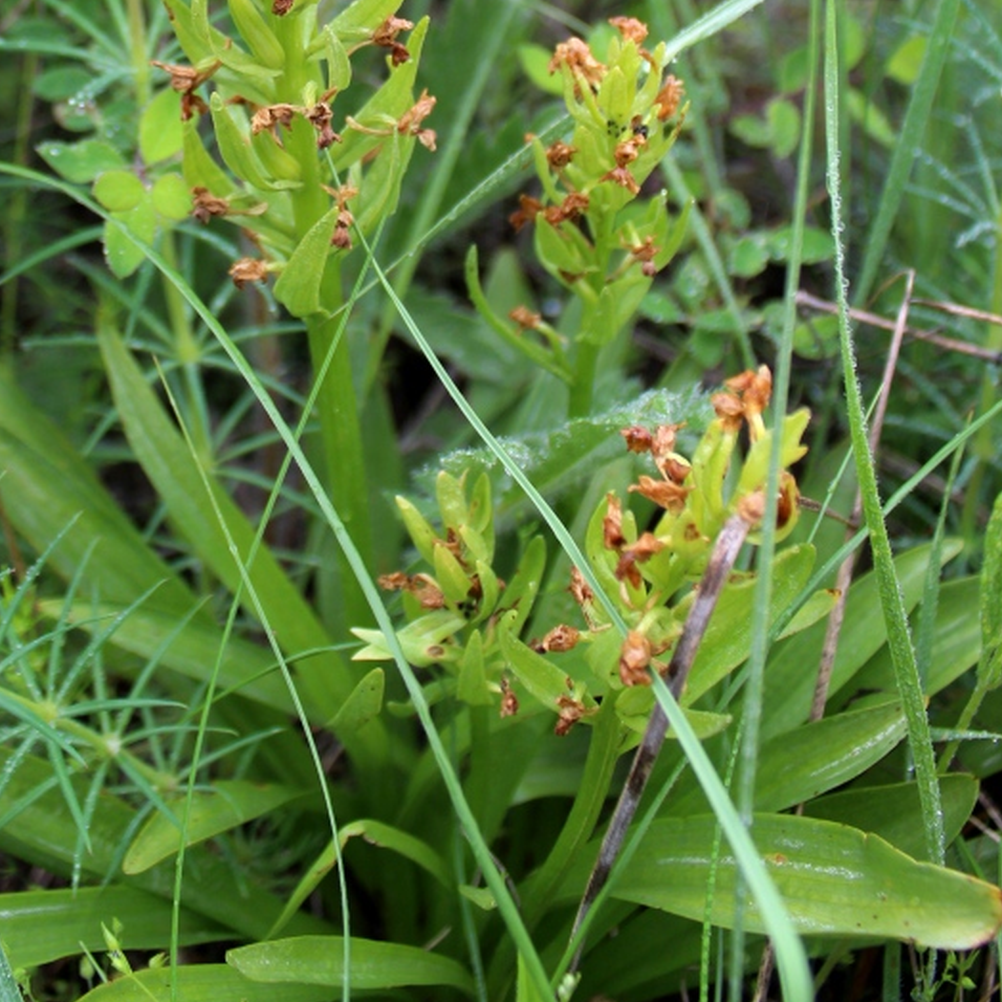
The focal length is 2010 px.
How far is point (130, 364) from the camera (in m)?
0.399
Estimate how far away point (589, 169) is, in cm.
31.9
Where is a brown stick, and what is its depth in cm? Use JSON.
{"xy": [660, 716], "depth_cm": 28.3}
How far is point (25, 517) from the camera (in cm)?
39.3
